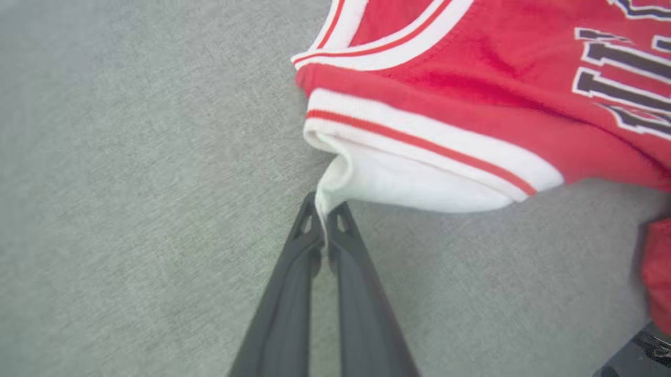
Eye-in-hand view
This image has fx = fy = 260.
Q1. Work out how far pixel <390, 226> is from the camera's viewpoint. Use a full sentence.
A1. The range from the camera to pixel <390, 226> is 5.6 in.

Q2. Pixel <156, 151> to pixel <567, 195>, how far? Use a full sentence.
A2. A string stretched from pixel <156, 151> to pixel <567, 195> would measure 9.7 in.

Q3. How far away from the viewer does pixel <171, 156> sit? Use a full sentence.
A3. From the viewpoint of this photo, pixel <171, 156> is 5.9 in away.

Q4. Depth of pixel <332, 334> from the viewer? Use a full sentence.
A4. The range from the camera to pixel <332, 334> is 5.3 in.

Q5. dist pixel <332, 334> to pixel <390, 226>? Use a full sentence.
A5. The real-world distance between pixel <332, 334> and pixel <390, 226> is approximately 2.6 in.

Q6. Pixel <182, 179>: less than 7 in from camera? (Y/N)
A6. Y.

